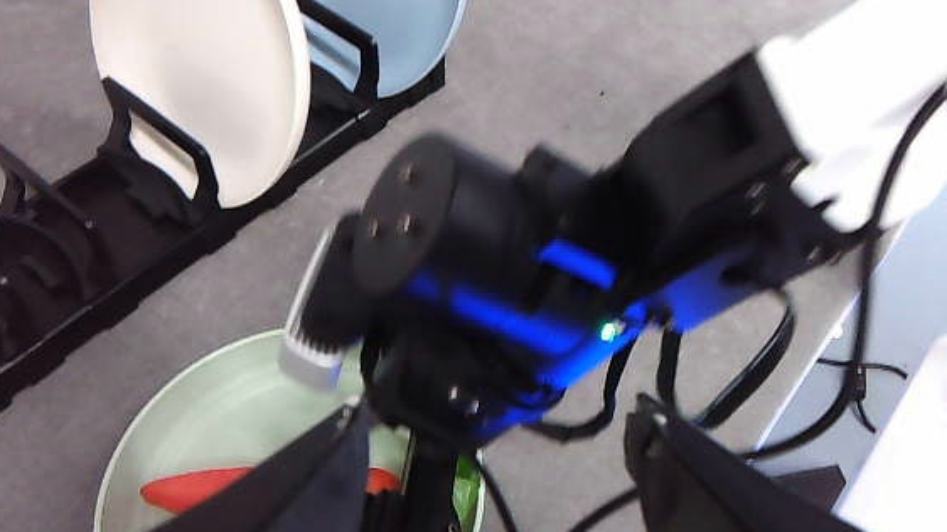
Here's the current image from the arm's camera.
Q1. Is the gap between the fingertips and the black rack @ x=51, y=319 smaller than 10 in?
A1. no

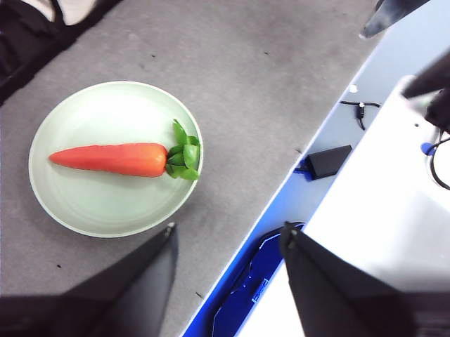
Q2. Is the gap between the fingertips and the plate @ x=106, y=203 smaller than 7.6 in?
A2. no

